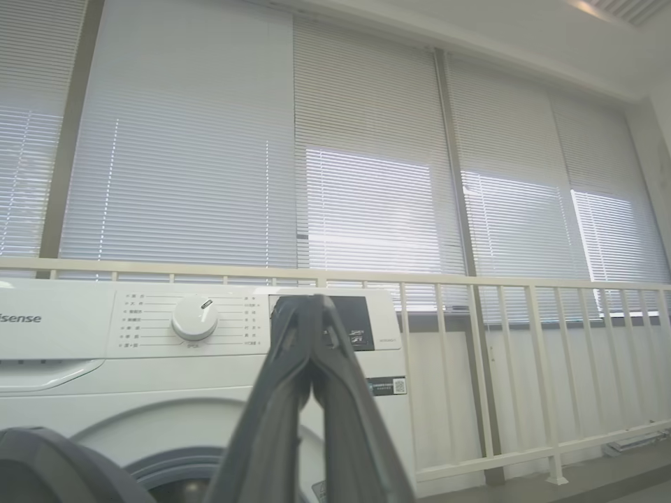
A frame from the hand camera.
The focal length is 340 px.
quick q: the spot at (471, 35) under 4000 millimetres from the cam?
yes
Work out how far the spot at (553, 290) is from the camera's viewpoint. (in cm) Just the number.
167.9
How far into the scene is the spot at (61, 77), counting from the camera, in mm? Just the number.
1223
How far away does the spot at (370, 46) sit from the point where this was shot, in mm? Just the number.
1771
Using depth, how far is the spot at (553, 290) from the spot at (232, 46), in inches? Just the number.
73.9
